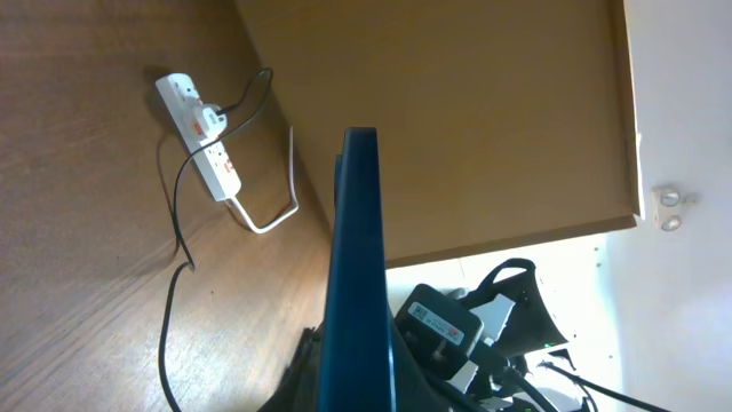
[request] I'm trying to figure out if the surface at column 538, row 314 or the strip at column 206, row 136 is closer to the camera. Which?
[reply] the surface at column 538, row 314
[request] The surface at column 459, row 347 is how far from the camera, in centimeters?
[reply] ~19.2 cm
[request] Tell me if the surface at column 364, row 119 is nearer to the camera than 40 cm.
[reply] no
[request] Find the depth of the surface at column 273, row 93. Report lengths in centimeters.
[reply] ~93.6 cm
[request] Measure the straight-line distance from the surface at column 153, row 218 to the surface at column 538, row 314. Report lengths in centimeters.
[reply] ~46.4 cm
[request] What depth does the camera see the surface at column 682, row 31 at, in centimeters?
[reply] ~196.2 cm
